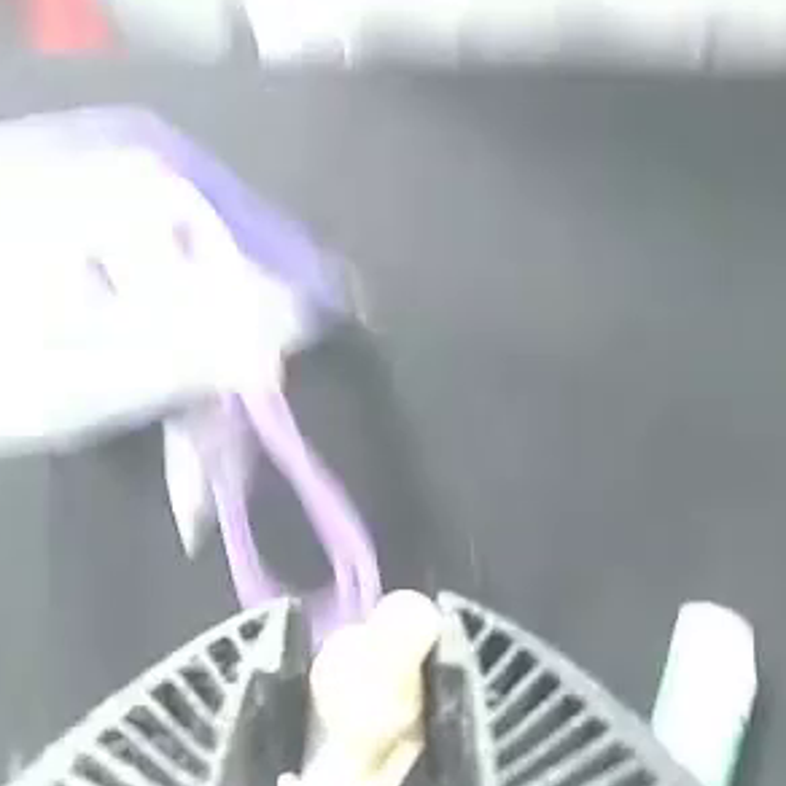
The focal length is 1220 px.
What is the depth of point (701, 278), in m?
0.400
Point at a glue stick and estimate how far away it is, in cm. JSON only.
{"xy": [706, 693], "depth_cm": 31.7}
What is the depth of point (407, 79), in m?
0.502
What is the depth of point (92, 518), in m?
0.427
